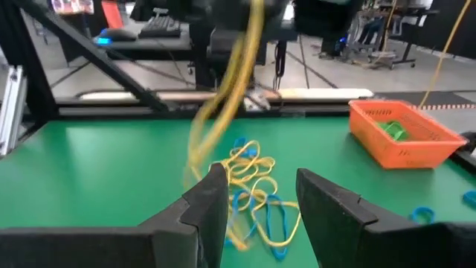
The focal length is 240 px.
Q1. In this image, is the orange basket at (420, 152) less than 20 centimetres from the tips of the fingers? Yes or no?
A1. No

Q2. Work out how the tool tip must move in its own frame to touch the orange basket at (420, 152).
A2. 25.2 centimetres to the right, 9.1 centimetres down, 22.4 centimetres forward

